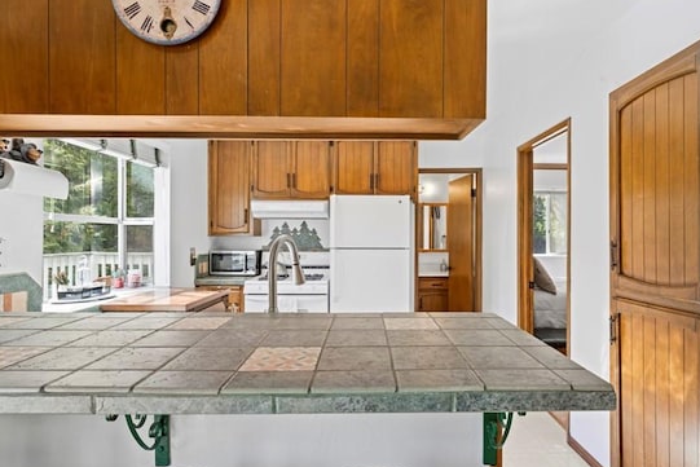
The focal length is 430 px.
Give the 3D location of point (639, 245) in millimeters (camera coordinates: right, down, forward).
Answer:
(1375, 56, 1966)

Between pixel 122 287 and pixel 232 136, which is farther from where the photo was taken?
pixel 122 287

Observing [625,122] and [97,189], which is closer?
[625,122]

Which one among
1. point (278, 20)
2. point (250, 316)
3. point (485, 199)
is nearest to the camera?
point (278, 20)

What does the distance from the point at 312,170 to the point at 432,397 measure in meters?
3.41

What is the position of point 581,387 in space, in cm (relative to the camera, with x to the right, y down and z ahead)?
(45, 30, 82)

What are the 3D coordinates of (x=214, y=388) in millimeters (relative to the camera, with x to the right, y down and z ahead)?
(-259, 298, 840)

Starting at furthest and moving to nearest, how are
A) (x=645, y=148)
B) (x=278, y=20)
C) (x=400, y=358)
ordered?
(x=645, y=148), (x=278, y=20), (x=400, y=358)

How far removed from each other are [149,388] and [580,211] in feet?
8.30

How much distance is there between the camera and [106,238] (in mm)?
3195

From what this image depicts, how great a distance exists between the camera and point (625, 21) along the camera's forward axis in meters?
2.10

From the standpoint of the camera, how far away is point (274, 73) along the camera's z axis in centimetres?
134

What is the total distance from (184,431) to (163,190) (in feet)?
9.64

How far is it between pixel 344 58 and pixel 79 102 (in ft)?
2.70

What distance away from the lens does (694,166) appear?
1.62m

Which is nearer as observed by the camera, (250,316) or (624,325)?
(250,316)

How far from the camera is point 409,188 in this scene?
13.0 ft

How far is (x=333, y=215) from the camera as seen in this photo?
371 cm

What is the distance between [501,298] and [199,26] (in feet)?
11.6

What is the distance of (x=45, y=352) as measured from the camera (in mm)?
1093

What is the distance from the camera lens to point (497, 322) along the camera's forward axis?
1.43m

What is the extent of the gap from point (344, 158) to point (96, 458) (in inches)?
123

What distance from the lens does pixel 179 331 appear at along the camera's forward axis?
4.32 feet
